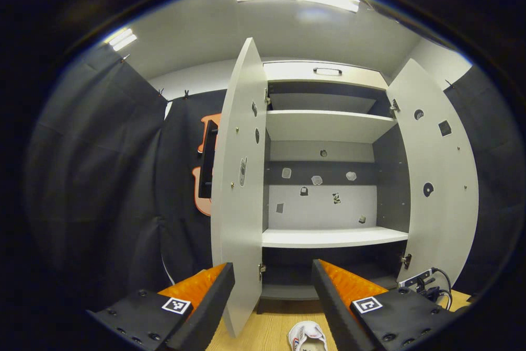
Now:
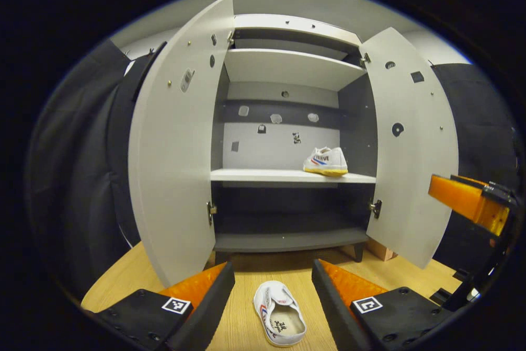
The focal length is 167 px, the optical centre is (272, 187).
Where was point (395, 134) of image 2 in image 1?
[425, 194]
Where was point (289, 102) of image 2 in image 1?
[327, 162]
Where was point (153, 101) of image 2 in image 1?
[221, 207]
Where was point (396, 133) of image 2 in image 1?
[426, 193]
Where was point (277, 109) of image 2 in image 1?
[317, 169]
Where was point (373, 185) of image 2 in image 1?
[405, 241]
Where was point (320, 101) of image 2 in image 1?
[356, 157]
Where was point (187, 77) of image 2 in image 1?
[243, 168]
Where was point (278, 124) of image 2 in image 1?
[319, 186]
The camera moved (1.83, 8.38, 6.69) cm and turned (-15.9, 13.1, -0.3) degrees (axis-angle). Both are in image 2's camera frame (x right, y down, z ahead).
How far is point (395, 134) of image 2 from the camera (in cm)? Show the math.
In image 1: (425, 194)
Lens distortion: too large to triangulate
Depth ≈ 34.4 cm
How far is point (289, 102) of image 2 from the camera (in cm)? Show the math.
In image 1: (327, 162)
Lens distortion: too large to triangulate
Depth ≈ 65.6 cm
